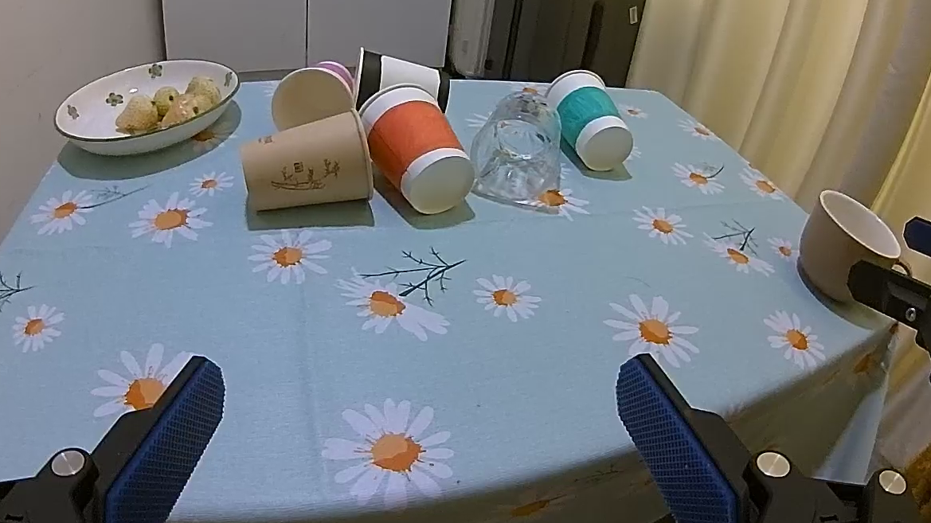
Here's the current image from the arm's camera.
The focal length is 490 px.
> Were the wrist camera rolled upside down about its lens axis, would the beige mug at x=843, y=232 show up to the right or left of the tan paper cup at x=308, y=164?
left
> Setting something down next to the beige mug but not between the tan paper cup and the beige mug, which side of the beige mug should it go, right or left?
right
